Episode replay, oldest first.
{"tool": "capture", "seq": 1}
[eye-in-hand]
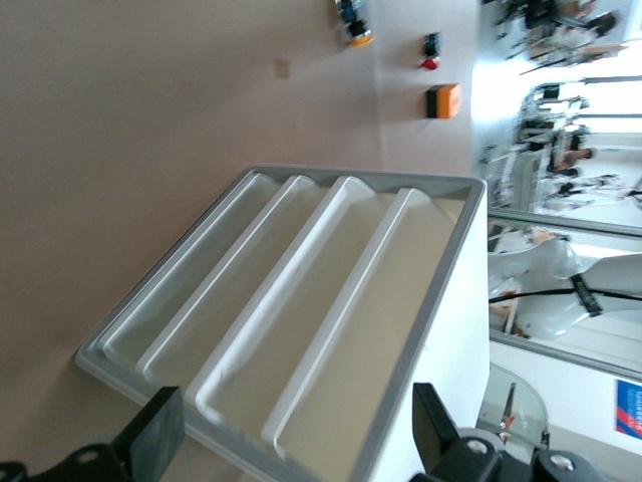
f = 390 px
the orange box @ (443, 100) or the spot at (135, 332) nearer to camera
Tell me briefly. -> It looks like the spot at (135, 332) is nearer.
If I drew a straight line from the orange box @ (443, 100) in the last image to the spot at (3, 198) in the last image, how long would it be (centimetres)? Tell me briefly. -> I'd say 90.9 cm.
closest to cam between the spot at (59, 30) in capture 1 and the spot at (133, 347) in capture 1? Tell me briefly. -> The spot at (59, 30) in capture 1 is closer.
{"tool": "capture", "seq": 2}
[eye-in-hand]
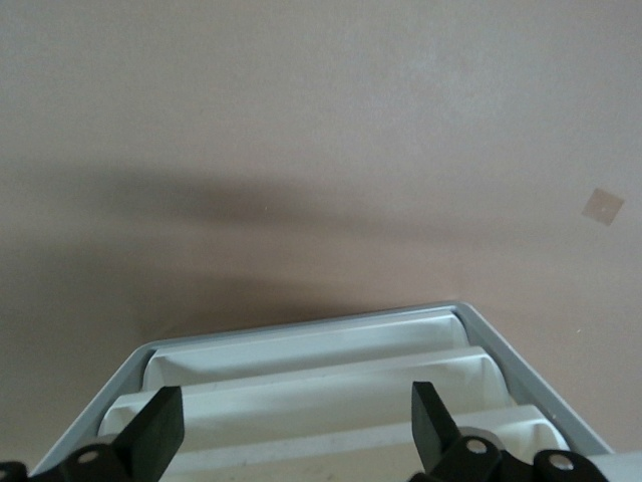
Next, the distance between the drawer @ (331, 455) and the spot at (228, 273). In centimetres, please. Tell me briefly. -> It comes to 17.6 cm.
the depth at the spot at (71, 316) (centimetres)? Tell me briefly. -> About 32.3 cm.
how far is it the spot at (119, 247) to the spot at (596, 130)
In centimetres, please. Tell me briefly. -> The distance is about 38.7 cm.
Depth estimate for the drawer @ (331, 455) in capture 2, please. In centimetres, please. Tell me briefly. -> I'd estimate 18.6 cm.
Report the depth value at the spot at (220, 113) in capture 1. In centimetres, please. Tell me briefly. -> I'd say 44.3 cm.
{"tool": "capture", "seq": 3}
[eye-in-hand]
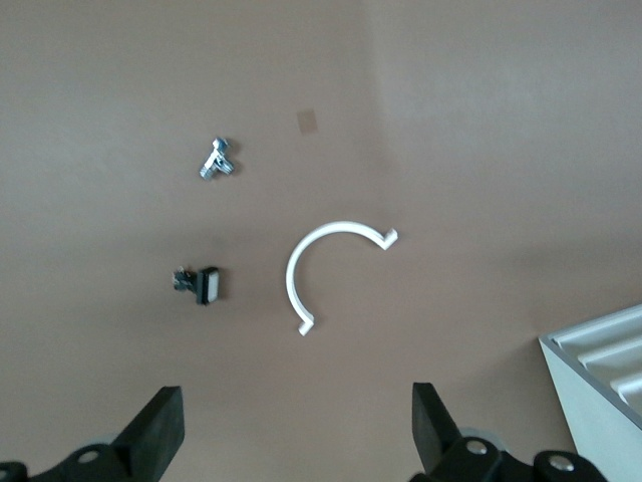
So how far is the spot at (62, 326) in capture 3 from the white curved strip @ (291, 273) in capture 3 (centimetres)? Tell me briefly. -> 37.2 cm or so.
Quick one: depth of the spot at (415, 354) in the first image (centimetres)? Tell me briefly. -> Depth: 24.8 cm.
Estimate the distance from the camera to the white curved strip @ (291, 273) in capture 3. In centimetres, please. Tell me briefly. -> Its depth is about 55.2 cm.
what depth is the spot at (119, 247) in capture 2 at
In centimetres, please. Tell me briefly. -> Estimated at 30.9 cm.
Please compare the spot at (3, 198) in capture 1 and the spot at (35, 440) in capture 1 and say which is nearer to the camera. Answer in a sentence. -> It looks like the spot at (3, 198) in capture 1 is nearer.
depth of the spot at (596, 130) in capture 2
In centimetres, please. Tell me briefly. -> I'd estimate 30.1 cm.
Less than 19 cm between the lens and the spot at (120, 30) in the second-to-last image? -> No
